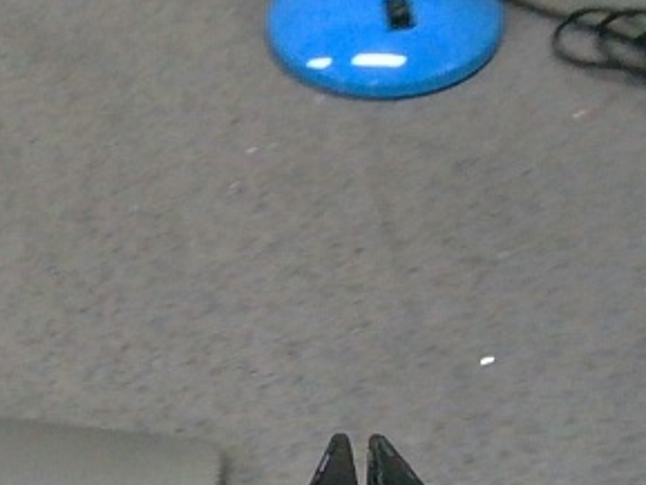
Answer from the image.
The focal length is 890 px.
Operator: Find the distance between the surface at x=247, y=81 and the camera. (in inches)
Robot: Roughly 20.0 in.
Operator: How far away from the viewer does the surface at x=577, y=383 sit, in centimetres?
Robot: Roughly 36.6 cm.
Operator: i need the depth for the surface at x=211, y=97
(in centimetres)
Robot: Roughly 50.1 cm.
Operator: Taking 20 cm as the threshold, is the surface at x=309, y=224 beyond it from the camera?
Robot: Yes.
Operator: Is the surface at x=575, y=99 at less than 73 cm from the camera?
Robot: Yes.
